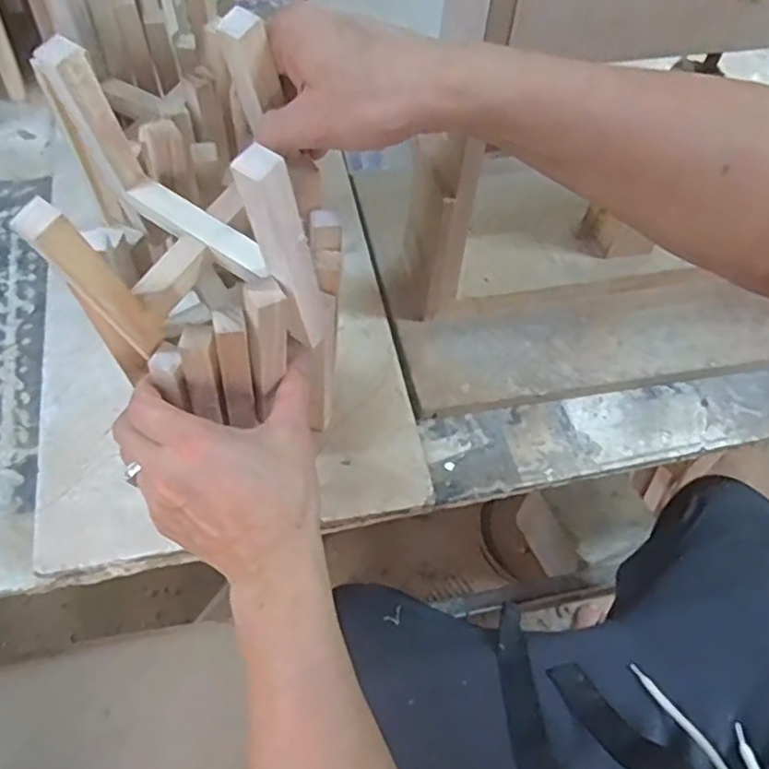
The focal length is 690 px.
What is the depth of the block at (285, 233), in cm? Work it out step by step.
Endpoints: (250, 145), (317, 345)
Physical size ≈ 11.4 cm
Apparent size = √((317 − 250)² + (345 − 145)²) = 211 px
Distance from the camera = focal length × physical size ÷ apparent size = 690 × 11.4 ÷ 211 = 37.3 cm
